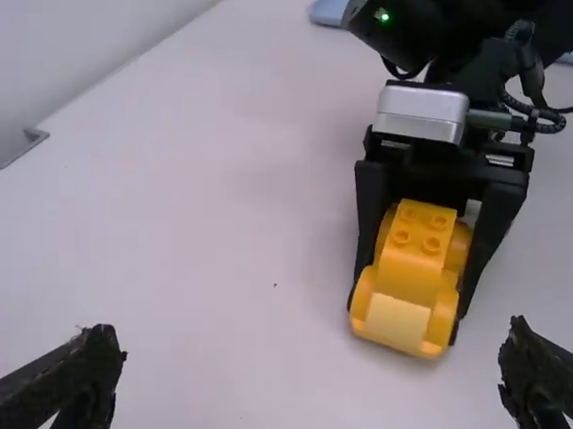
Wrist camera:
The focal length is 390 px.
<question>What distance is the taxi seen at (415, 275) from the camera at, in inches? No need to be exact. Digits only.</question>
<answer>8</answer>
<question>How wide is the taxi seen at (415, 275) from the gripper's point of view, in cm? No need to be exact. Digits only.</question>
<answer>5</answer>
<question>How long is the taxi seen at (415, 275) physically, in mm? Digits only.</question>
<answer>84</answer>
